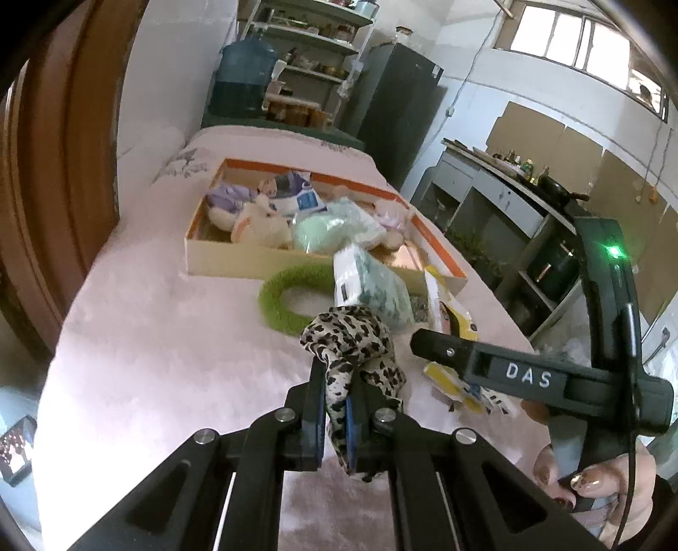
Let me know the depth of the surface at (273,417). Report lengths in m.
Roughly 0.075 m.

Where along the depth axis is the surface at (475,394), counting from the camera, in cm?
Roughly 15.8 cm from the viewpoint.

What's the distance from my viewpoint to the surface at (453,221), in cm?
Looks like 140.8 cm.

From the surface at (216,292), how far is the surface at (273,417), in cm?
Best guess: 13.9 cm.

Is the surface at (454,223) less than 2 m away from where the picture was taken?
Yes

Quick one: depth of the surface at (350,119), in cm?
About 197.1 cm.

